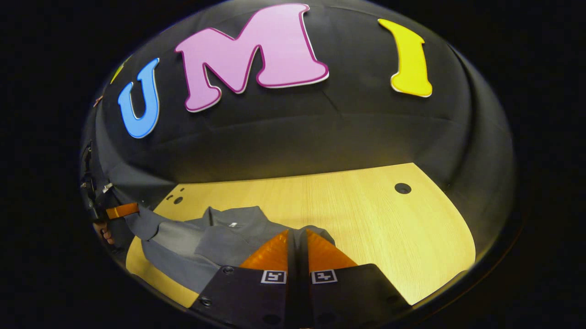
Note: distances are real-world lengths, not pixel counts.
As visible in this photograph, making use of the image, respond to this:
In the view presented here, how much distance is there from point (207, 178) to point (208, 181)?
0.027m

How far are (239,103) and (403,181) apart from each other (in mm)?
524

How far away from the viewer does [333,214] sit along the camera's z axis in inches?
13.16

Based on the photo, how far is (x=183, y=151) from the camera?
0.387 metres

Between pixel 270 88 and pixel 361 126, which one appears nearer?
pixel 270 88

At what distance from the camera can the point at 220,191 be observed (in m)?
0.497

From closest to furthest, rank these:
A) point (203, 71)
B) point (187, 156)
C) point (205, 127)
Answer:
point (203, 71) → point (205, 127) → point (187, 156)

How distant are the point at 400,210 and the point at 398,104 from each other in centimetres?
31.1

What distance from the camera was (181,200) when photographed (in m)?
0.475

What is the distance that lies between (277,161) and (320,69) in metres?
0.305

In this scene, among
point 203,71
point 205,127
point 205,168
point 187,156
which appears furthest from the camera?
point 205,168

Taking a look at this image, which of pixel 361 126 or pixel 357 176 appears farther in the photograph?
pixel 357 176

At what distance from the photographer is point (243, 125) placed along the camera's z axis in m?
0.335

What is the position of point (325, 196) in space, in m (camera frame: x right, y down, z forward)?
(0.088, 0.089, 0.397)

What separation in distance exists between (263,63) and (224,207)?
46.2 cm

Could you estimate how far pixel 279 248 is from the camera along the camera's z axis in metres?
0.102

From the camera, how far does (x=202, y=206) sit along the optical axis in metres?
0.431

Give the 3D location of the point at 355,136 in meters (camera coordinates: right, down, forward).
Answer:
(0.165, -0.096, 0.360)

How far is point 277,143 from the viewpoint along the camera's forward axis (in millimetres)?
380

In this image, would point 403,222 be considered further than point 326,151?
No

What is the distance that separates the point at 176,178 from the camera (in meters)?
0.508

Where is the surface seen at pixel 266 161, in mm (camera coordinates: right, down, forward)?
(-82, -23, 433)

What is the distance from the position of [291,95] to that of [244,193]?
1.210 feet
